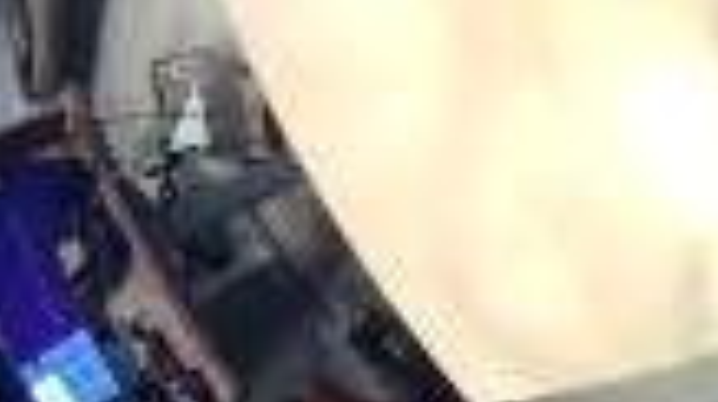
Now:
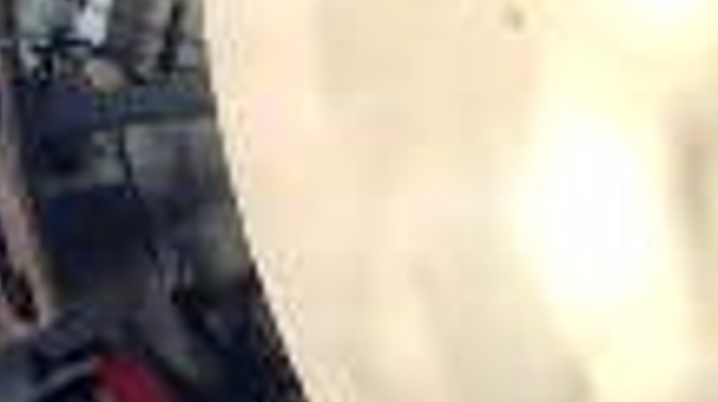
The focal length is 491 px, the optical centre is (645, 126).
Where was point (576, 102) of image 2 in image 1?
[602, 23]
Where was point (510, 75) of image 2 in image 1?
[531, 21]
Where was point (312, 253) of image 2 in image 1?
[421, 253]
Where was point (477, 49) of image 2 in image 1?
[492, 7]
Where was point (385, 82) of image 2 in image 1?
[424, 72]
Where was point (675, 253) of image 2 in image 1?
out of view
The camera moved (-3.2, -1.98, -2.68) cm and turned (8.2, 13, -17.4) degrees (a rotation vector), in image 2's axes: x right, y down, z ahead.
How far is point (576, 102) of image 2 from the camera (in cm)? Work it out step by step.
Same point in image 1: (602, 23)
Lens distortion: small
Corrected for the turn = (602, 23) rotated by (-8.2, -13, 17.4) degrees = (513, 66)
Parallax in x = 513 - 576 = -63 px
Pixels from centre = 513 - 645 = -132 px
Depth = (focal length * move right - pixels from centre * move ahead) / parallax = (491 * (-3.2) - (-132) * (-2.68)) / (-63) = (-1571.2 - 353.76) / (-63) = -1924.96 / (-63) = 30.6 cm
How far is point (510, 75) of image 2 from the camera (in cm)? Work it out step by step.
Same point in image 1: (531, 21)
Lens distortion: small
Corrected for the turn = (531, 21) rotated by (-8.2, -13, 17.4) degrees = (440, 39)
Parallax in x = 440 - 510 = -70 px
Pixels from centre = 440 - 645 = -205 px
Depth = (focal length * move right - pixels from centre * move ahead) / parallax = (491 * (-3.2) - (-205) * (-2.68)) / (-70) = (-1571.2 - 549.4) / (-70) = -2120.6 / (-70) = 30.3 cm
